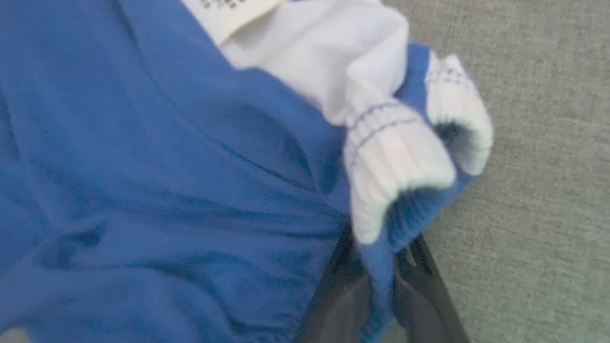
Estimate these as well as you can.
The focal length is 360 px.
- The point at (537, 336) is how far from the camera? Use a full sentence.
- Looking through the camera, the point at (537, 336) is about 7.9 centimeters away.
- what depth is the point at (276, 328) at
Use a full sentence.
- The point at (276, 328) has a depth from the camera of 9.9 centimeters.
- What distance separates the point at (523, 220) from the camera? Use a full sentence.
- From the viewpoint of this photo, the point at (523, 220) is 8.3 centimeters away.
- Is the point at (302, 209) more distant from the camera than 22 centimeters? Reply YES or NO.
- NO
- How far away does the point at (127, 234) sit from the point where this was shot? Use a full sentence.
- From the viewpoint of this photo, the point at (127, 234) is 11.4 centimeters away.
